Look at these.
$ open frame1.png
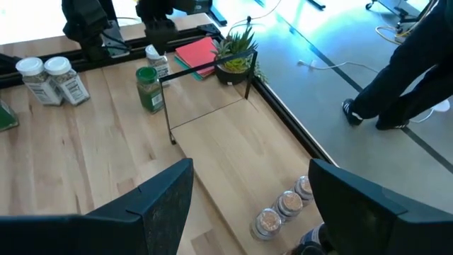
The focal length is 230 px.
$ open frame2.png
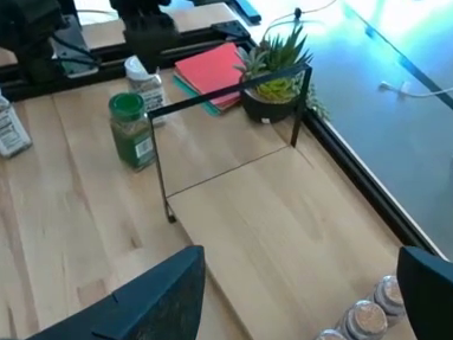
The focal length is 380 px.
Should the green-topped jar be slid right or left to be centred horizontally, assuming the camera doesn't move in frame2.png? right
